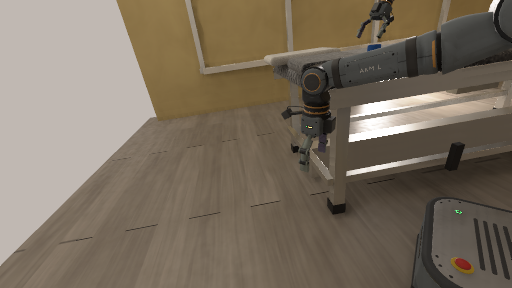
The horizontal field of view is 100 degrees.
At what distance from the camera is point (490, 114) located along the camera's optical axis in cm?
144.5

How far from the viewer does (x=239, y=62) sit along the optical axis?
2.914 metres

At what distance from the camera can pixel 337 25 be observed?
2.883m

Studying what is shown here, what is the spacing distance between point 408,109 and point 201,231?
181.2 cm

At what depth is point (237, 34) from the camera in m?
2.769

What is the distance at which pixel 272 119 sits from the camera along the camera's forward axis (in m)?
2.552

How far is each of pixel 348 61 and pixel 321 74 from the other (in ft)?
0.189

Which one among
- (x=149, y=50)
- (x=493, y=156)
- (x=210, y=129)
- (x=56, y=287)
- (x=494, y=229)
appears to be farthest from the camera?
(x=149, y=50)

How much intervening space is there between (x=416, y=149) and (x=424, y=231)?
37.28 inches

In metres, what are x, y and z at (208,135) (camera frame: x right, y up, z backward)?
(-0.521, 0.093, -2.355)

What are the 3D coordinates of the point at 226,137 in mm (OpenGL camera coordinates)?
(-308, 68, -2240)

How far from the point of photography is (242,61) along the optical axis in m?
2.913

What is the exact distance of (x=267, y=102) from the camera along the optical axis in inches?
125.92

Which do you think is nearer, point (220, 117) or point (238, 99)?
point (220, 117)

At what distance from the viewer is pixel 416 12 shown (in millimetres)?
2947

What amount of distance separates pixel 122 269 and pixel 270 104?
257.6 cm

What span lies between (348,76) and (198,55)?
8.819 feet

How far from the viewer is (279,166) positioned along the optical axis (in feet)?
5.278

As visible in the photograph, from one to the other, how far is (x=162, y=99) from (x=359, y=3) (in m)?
2.926

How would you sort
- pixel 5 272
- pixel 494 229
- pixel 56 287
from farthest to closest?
pixel 5 272, pixel 56 287, pixel 494 229

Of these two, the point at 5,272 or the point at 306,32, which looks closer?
the point at 5,272

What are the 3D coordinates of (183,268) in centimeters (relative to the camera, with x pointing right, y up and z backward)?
(-32.4, -55.6, -95.8)

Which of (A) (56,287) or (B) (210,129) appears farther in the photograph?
(B) (210,129)
